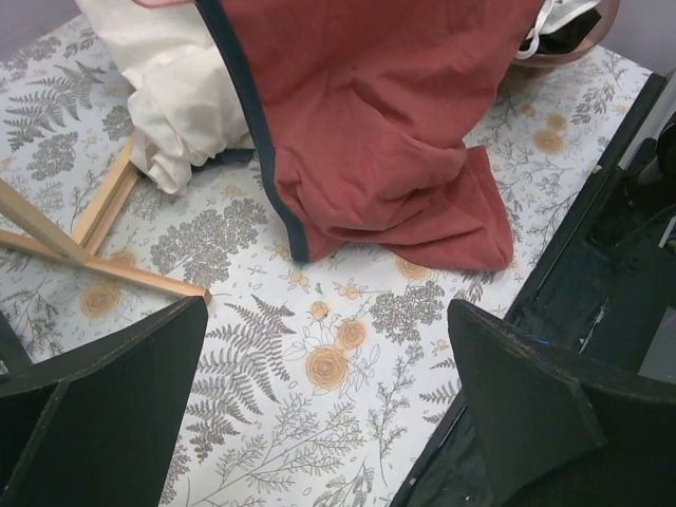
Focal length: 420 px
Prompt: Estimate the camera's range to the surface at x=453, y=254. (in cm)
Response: Roughly 43 cm.

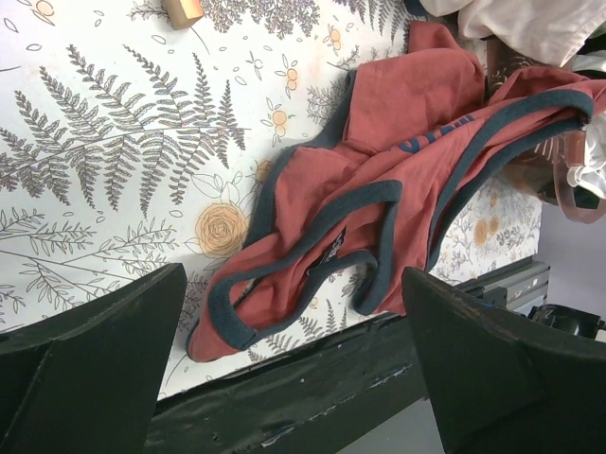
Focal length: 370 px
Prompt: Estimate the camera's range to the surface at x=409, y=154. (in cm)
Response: Roughly 31 cm.

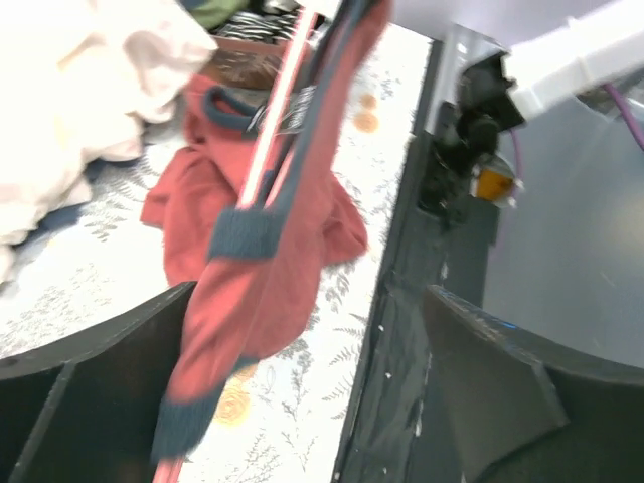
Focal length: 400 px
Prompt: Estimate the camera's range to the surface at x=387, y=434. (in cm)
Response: Roughly 40 cm.

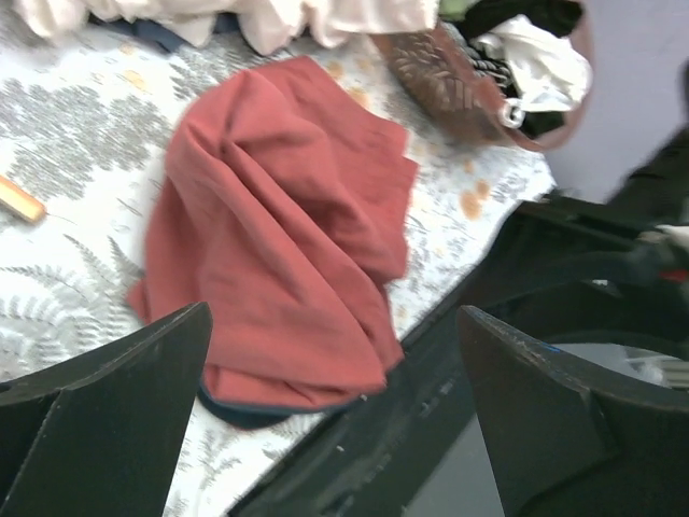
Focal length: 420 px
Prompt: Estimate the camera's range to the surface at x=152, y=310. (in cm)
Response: Roughly 30 cm.

